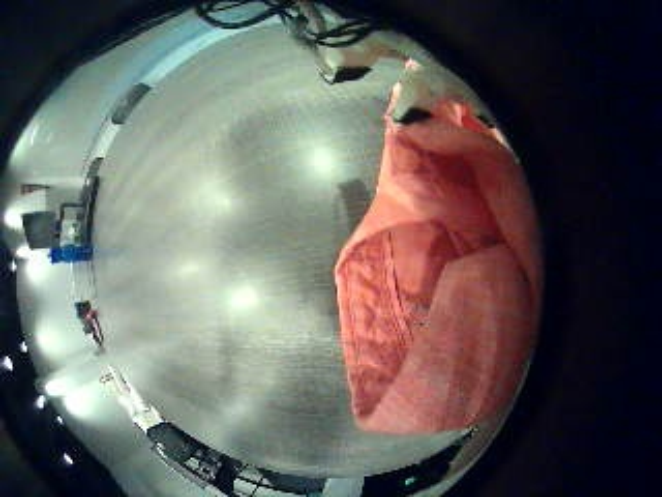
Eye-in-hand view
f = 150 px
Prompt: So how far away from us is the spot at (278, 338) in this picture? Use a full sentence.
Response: The camera sees the spot at (278, 338) at a depth of 120 millimeters.

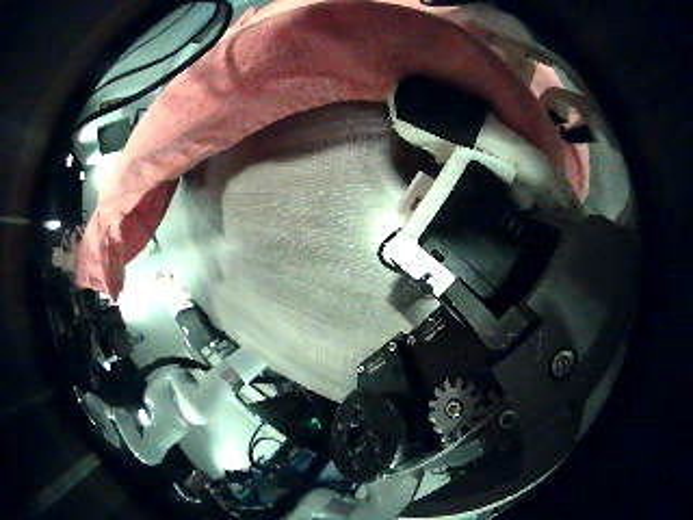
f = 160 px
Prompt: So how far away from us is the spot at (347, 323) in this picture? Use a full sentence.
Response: The camera sees the spot at (347, 323) at a depth of 147 millimeters.

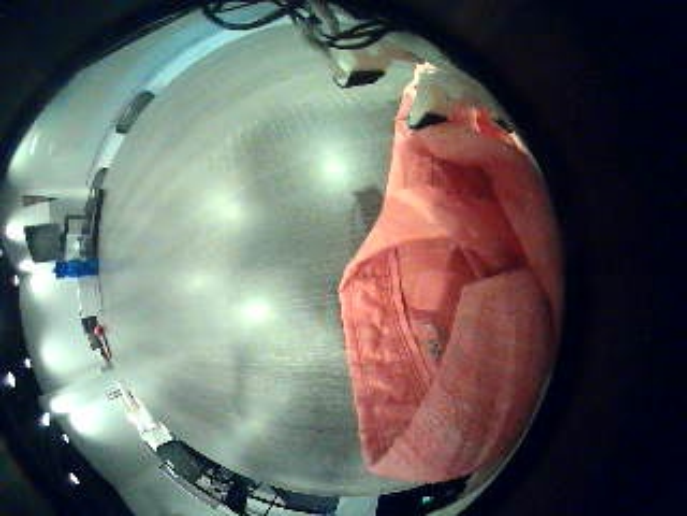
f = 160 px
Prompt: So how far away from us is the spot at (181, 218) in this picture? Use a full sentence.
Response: The camera sees the spot at (181, 218) at a depth of 153 millimeters.

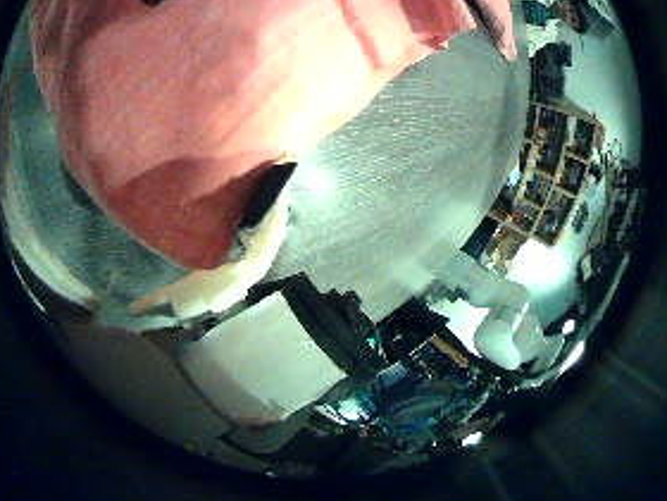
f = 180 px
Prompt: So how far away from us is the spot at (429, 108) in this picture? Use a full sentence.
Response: The camera sees the spot at (429, 108) at a depth of 70 millimeters.

